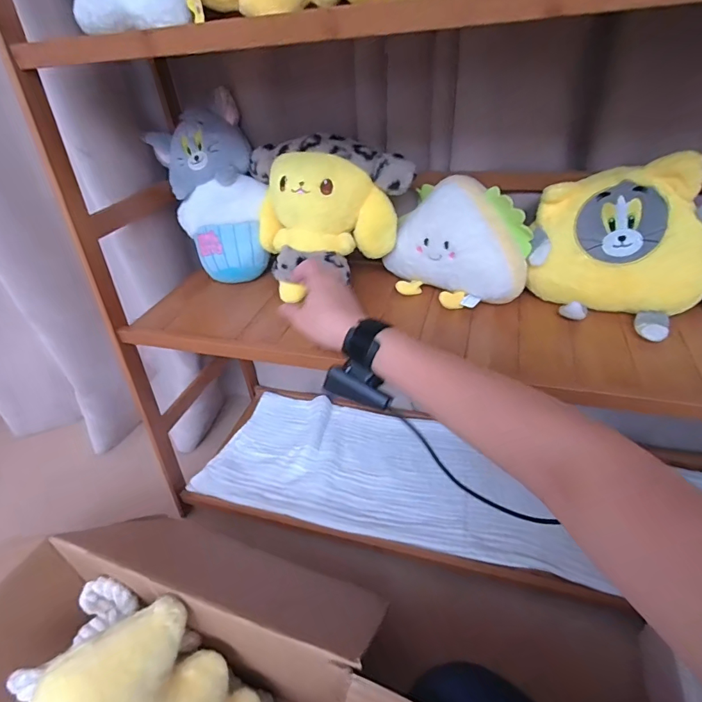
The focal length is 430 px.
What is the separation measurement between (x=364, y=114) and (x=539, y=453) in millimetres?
520

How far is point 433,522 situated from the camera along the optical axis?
0.714m

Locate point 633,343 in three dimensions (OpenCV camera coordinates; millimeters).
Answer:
(337, -9, 515)

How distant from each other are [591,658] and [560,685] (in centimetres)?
6.1

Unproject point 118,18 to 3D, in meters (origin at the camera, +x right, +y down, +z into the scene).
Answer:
(-0.252, -0.360, 0.468)

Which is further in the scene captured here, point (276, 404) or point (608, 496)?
point (276, 404)

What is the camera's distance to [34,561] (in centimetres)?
51.4

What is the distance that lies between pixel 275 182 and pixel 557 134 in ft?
1.287

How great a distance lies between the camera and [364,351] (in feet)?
1.314

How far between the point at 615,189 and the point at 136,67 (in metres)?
0.698

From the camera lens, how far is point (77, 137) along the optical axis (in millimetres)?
601

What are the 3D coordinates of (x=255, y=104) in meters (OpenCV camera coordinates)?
(-0.143, -0.368, 0.645)

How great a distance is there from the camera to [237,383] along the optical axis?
113.4cm

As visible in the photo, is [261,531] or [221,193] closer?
[221,193]

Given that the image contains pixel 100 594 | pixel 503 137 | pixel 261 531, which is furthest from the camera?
pixel 261 531

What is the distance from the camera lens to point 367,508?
74.9cm

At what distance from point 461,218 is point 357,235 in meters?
0.144

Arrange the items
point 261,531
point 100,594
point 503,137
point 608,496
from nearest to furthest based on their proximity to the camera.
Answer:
point 608,496, point 100,594, point 503,137, point 261,531

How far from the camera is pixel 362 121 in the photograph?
0.618 meters

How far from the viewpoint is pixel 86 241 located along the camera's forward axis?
555 millimetres

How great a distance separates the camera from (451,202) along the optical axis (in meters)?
0.563

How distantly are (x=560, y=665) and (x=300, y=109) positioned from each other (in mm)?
899

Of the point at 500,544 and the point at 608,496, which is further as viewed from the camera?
the point at 500,544
